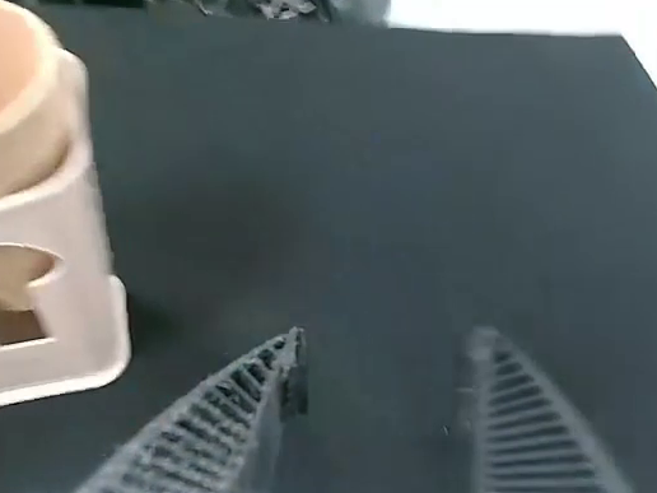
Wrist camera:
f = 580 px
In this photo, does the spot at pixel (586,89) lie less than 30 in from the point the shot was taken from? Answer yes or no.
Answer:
Yes.
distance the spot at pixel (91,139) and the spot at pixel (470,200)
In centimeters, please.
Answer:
24.8 cm.
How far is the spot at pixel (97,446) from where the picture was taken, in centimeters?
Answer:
27.6 cm.
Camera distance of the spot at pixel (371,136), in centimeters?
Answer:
40.5 cm.
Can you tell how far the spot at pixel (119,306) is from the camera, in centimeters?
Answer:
30.9 cm.
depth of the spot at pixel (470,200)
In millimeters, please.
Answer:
390 mm.
